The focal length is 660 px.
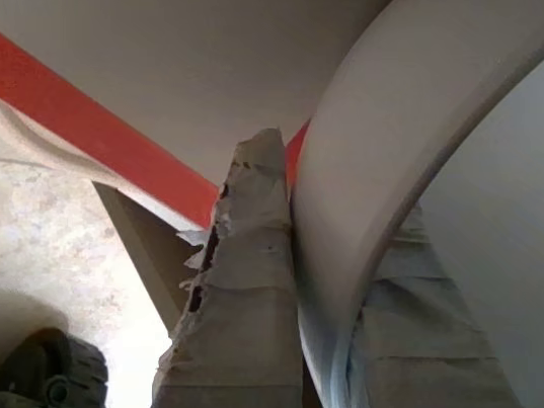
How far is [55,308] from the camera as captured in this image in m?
0.742

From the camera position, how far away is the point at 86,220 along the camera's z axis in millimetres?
708

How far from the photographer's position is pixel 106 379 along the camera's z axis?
0.765 meters

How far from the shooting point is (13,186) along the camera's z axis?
0.651m

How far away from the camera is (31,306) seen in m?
0.726

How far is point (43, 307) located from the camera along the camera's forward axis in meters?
0.735
